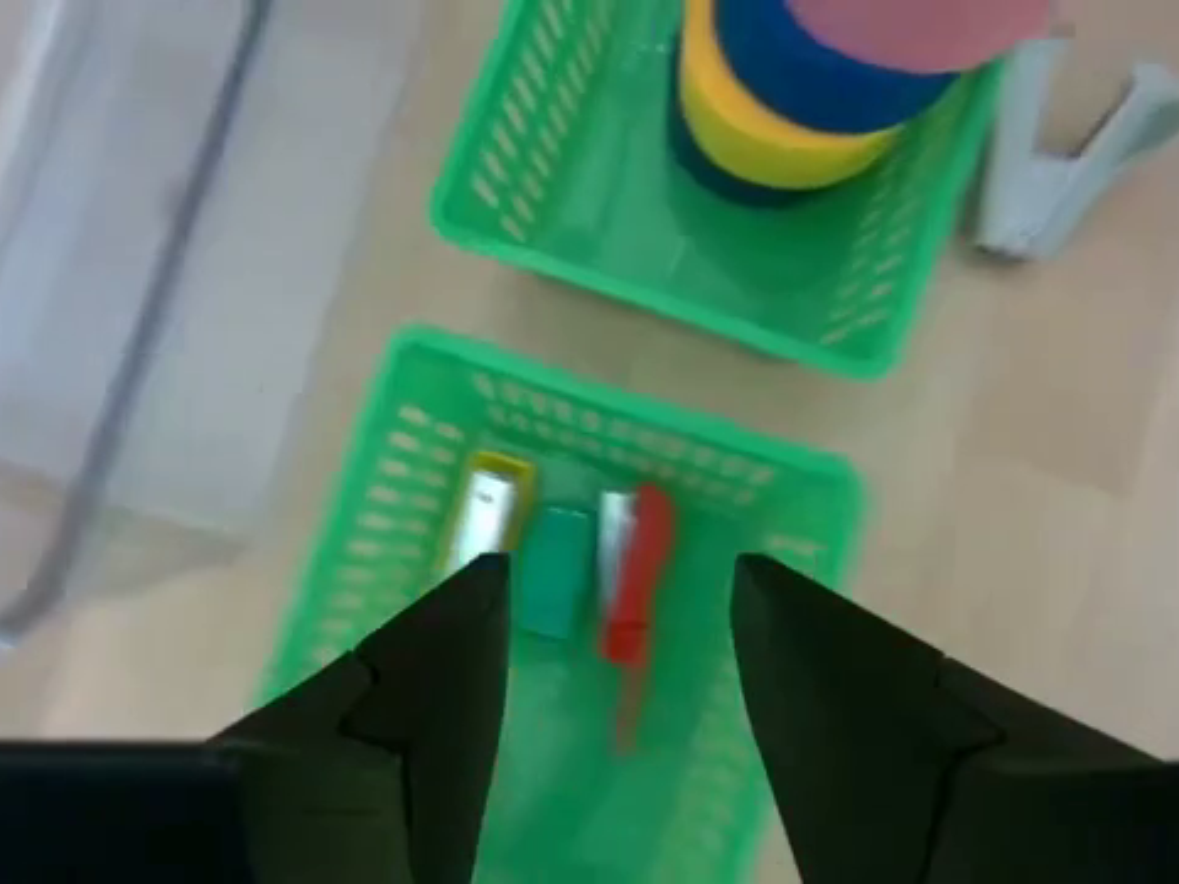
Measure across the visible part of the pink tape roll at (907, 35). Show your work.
Physical size ≈ 4.3 cm
Opposite edges: (814, 36), (1040, 36)
Size in the image = 1040 - 814 = 226 px
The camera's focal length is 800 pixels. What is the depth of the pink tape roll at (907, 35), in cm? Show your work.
Distance = focal length * physical size / size in the image = 800 * 4.3 / 226 = 15.2 cm
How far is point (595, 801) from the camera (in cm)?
22.5
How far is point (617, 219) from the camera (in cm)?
24.4
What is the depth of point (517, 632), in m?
0.232
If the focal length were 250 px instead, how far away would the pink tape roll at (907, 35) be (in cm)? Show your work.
Distance = focal length * physical size / size in the image = 250 * 4.3 / 226 = 4.8 cm
